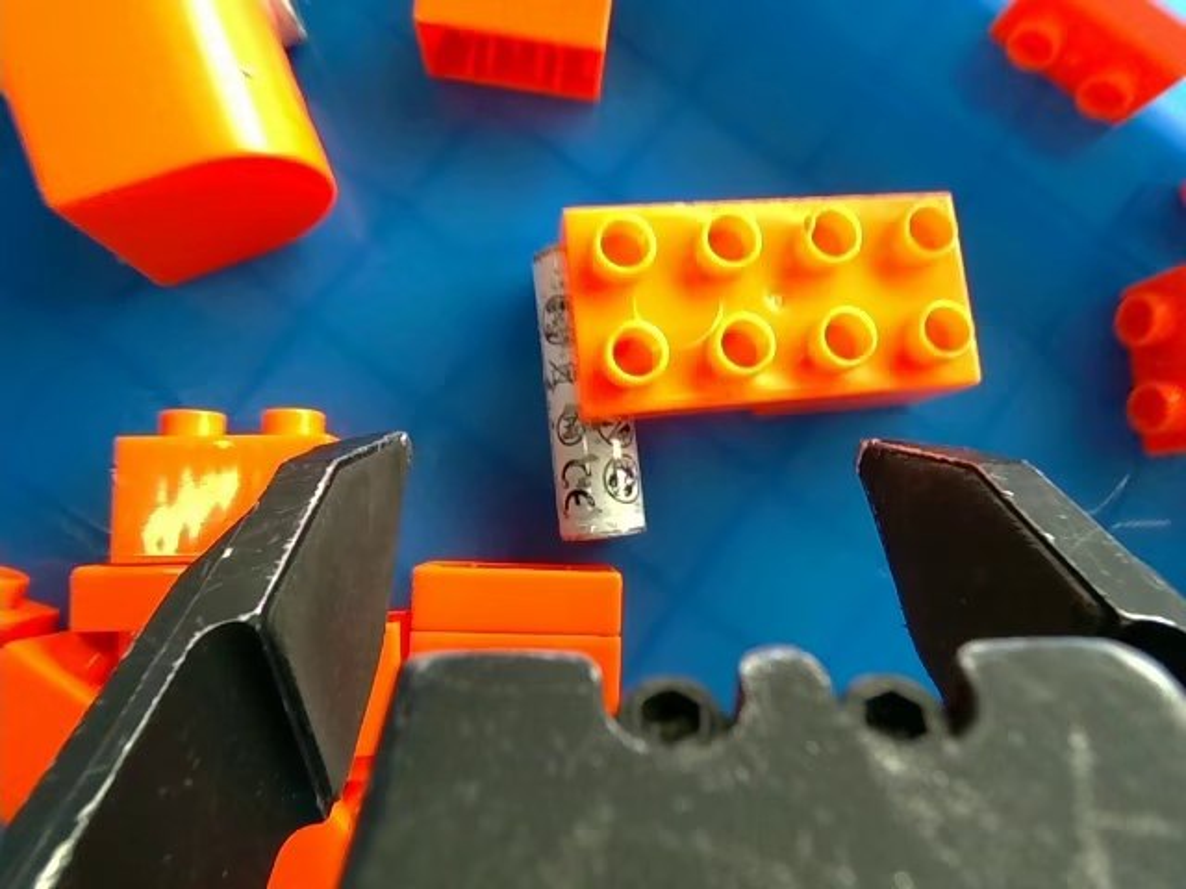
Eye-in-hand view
Find the depth of the long orange brick at (768, 308). (in centimeters)
Answer:
Somewhere near 10.0 cm.
Do you know how wide the long orange brick at (768, 308) is (centimeters)?
Answer:
2.9 cm, roughly.
What is the real-world size of the long orange brick at (768, 308) at its longest (centimeters)?
Answer:
Estimated 5.6 cm.
Depth of the batteries at (590, 445) from the viewer (centimeters)?
Answer:
Roughly 10.4 cm from the viewpoint.
